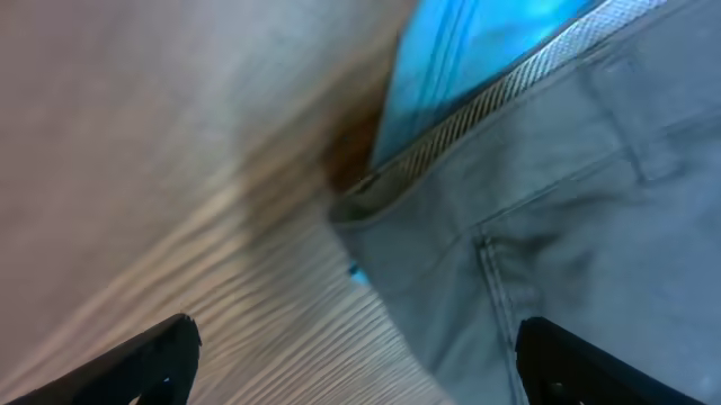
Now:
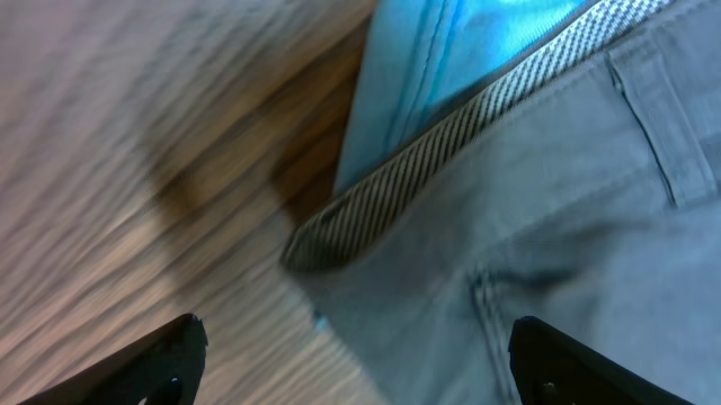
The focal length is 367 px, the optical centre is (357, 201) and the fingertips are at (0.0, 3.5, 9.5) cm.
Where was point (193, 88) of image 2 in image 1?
[272, 91]
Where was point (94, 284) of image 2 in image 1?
[186, 236]
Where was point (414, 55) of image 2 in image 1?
[432, 64]
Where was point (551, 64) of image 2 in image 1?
[539, 69]
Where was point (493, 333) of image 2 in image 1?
[495, 285]
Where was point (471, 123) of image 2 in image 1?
[477, 114]
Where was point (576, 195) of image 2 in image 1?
[561, 173]
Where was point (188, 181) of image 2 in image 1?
[262, 158]
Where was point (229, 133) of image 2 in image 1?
[293, 123]
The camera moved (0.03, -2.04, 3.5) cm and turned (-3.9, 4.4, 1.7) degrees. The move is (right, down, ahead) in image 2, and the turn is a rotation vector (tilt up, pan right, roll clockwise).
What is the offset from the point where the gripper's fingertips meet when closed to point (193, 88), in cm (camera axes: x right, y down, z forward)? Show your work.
Match in image 1: (272, 91)
Lens distortion: small
Corrected for the turn = (272, 91) rotated by (3.9, -4.4, -1.7) degrees = (236, 64)
Shift in x = 236 − 193 = 43 px
Pixels from centre = 236 − 357 = -121 px
Depth = (focal length × move right − pixels from centre × move ahead) / shift = (367 × 0.03 − (-121) × 3.5) / 43 = (11.01 − (-423.5)) / 43 = 434.51 / 43 = 10.1 cm
Right of the camera = (x − centre x) × depth / focal length = (193 − 357) × 10.1 / 367 = -4.5 cm
Down from the camera = (y − centre y) × depth / focal length = (88 − 201) × 10.1 / 367 = -3.1 cm
From the fingertips = (right, down, depth) − fingertips = (-4.5, -3.1, 10.1) − (0.0, 3.5, 9.5) = (-4.5, -6.6, 0.6) cm
Would closing now pinch that exact spot? no
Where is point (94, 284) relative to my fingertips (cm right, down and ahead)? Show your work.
Match in image 1: (186, 236)
Lens distortion: small
Corrected for the turn = (186, 236) rotated by (3.9, -4.4, -1.7) degrees = (152, 217)
Shift in y = 217 − 284 = -67 px
Pixels from centre = 217 − 201 = 16 px
Depth = (focal length × move down − pixels from centre × move ahead) / shift = (367 × (-2.04) − 16 × 3.5) / (-67) = (-748.68 − 56) / (-67) = -804.68 / (-67) = 12.0 cm
Right of the camera = (x − centre x) × depth / focal length = (94 − 357) × 12.0 / 367 = -8.6 cm
Down from the camera = (y − centre y) × depth / focal length = (284 − 201) × 12.0 / 367 = 2.7 cm
From the fingertips = (right, down, depth) − fingertips = (-8.6, 2.7, 12.0) − (0.0, 3.5, 9.5) = (-8.6, -0.8, 2.5) cm
Would closing now pinch that exact spot? no
